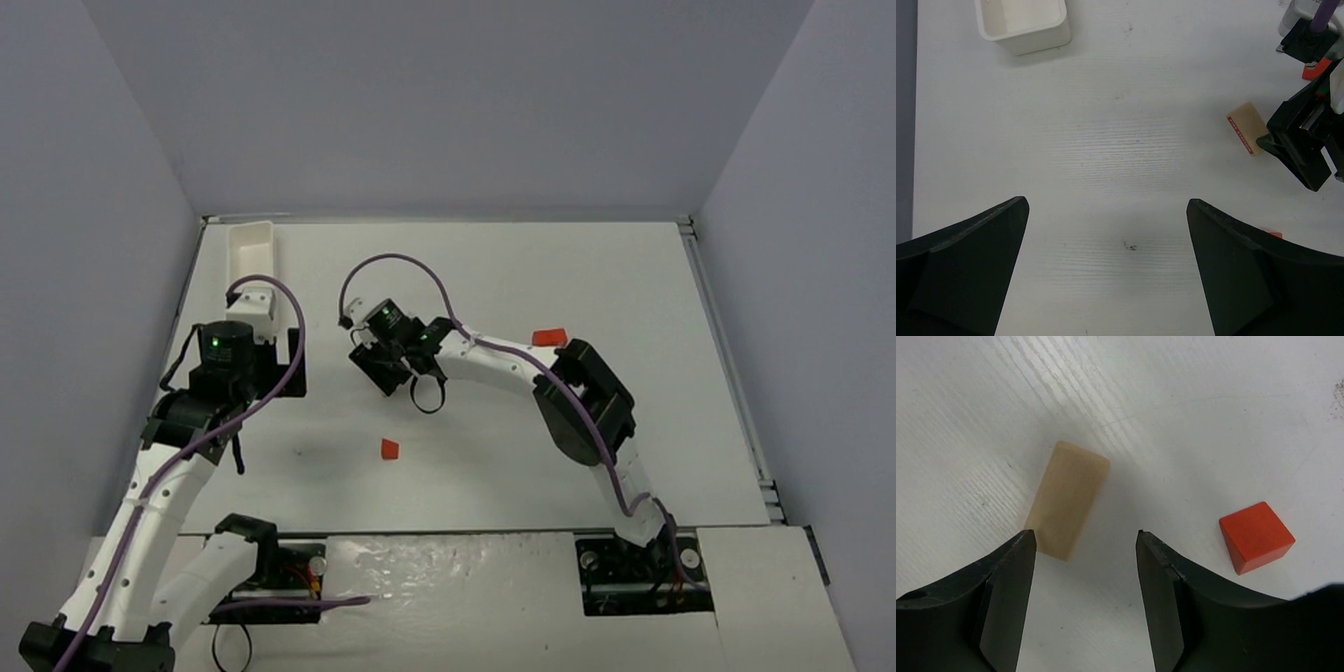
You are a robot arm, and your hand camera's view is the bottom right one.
Give your best guess for how wide the red cube seen at (1256, 537) is. Measure in cm. The red cube seen at (1256, 537) measures 3.2 centimeters across.
Give your best guess for how wide the pale tan oblong block seen at (1067, 499) is. Measure in cm. The width across the pale tan oblong block seen at (1067, 499) works out to 3.0 centimeters.
What is the length of the pale tan oblong block seen at (1067, 499) at its widest or tallest, whichever is longer (cm)? Taking its longest dimension, the pale tan oblong block seen at (1067, 499) measures about 6.3 centimeters.
